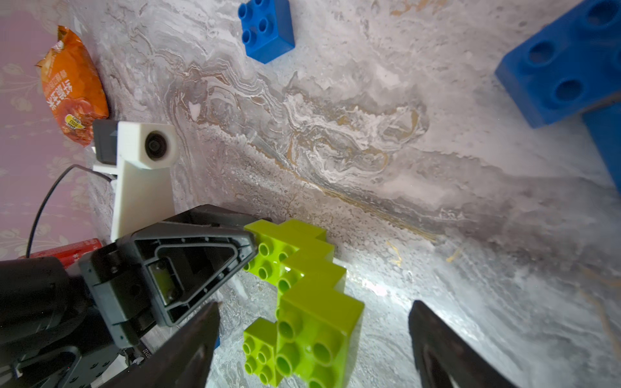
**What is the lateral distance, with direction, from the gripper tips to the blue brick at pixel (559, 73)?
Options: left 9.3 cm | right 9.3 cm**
right 9.3 cm

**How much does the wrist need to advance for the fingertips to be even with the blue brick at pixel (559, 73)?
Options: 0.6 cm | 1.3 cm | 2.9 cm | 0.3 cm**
2.9 cm

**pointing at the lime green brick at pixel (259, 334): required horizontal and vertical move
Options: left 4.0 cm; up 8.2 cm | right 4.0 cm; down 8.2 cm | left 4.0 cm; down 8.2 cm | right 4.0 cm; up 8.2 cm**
left 4.0 cm; down 8.2 cm

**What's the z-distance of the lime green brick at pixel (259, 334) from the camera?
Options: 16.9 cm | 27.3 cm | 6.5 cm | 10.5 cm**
16.9 cm

